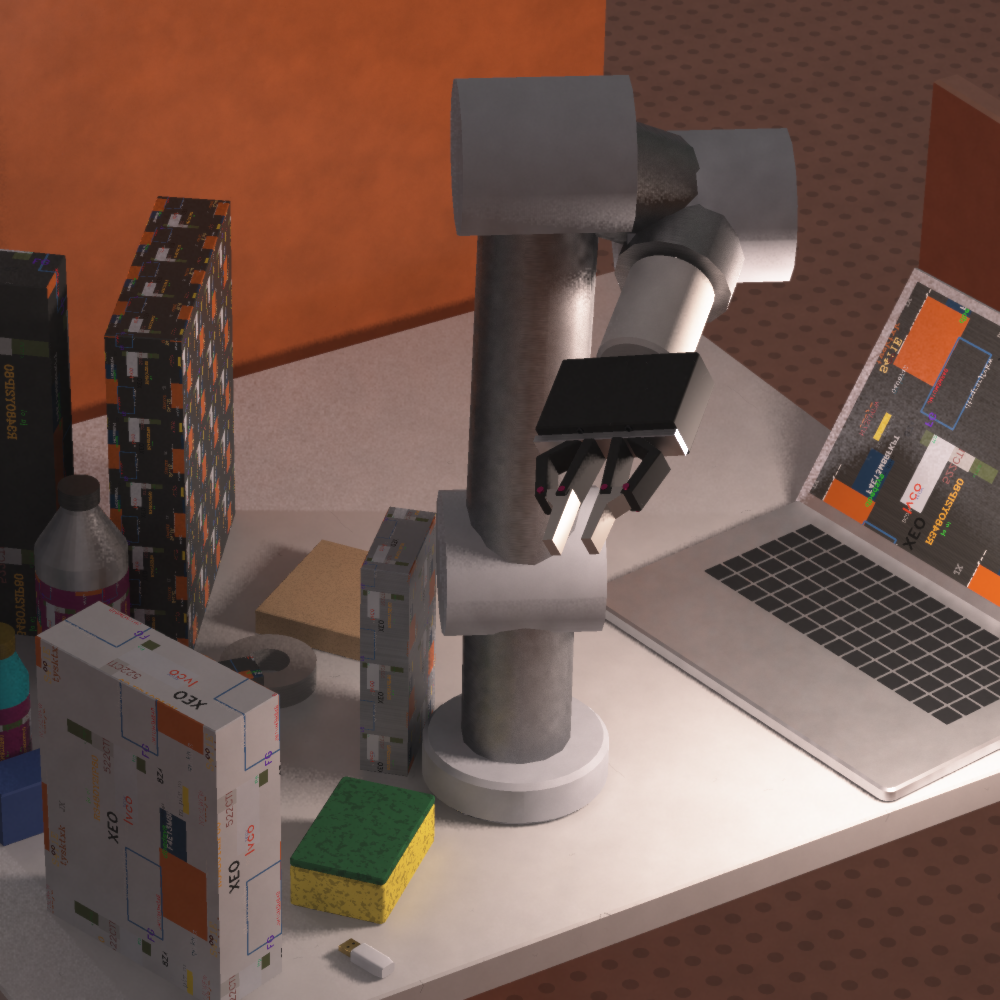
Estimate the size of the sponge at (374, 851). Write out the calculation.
Physical size ≈ 8.5 cm
Edge pixels: (304, 836), (420, 862)
Size in the image = sqrt((420 - 304)^2 + (862 - 836)^2) = 119 px
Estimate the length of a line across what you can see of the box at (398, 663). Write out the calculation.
Physical size ≈ 19.0 cm
Edge pixels: (398, 508), (398, 774)
Size in the image = 774 - 508 = 266 px
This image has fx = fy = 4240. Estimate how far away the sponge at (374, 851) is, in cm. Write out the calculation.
Depth = focal length * physical size / size in the image = 4240 * 8.5 / 119 = 302.9 cm
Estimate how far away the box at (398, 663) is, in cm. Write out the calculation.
Depth = focal length * physical size / size in the image = 4240 * 19.0 / 266 = 302.9 cm
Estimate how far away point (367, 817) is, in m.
2.91
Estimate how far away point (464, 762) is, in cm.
297.6
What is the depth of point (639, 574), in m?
3.23
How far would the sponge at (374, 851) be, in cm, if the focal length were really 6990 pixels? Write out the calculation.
Depth = focal length * physical size / size in the image = 6990 * 8.5 / 119 = 499.3 cm
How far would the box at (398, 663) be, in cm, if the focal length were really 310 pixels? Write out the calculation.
Depth = focal length * physical size / size in the image = 310 * 19.0 / 266 = 22.1 cm
